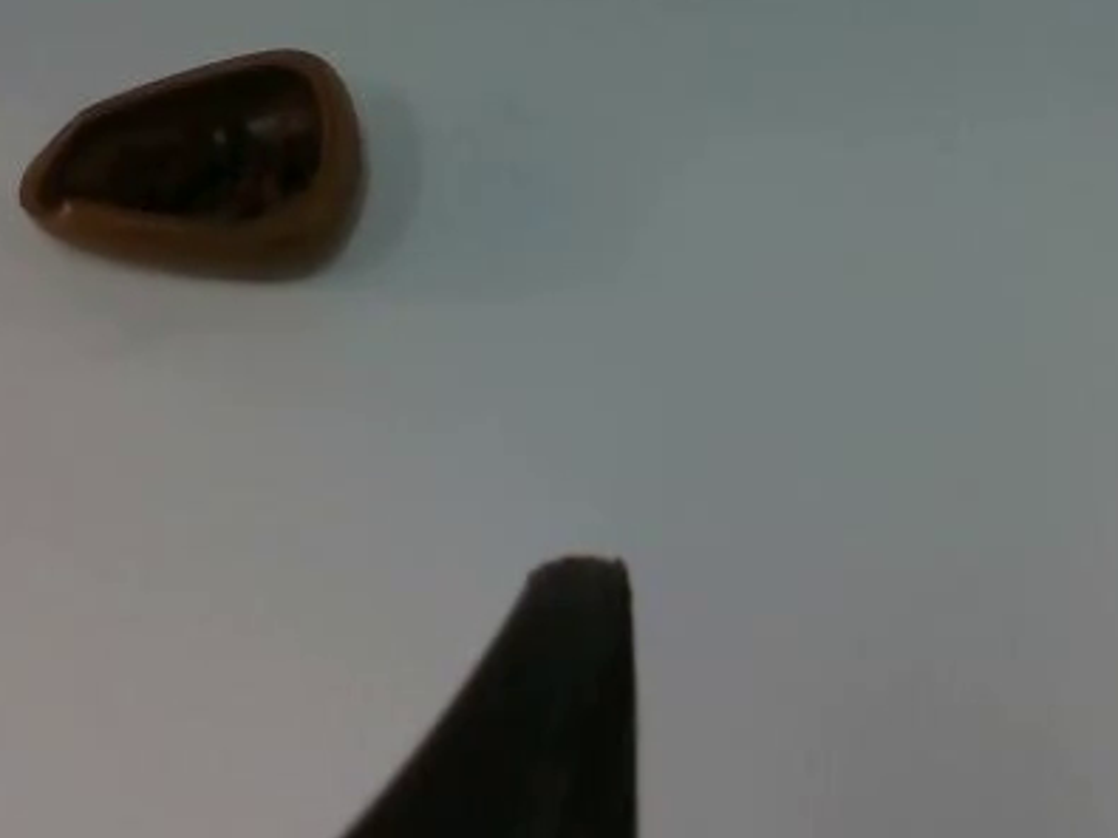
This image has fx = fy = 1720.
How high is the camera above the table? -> It's 38.5 cm up.
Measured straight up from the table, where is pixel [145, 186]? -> It's 1.5 cm up.
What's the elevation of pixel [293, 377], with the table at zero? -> It's 0.0 cm up.
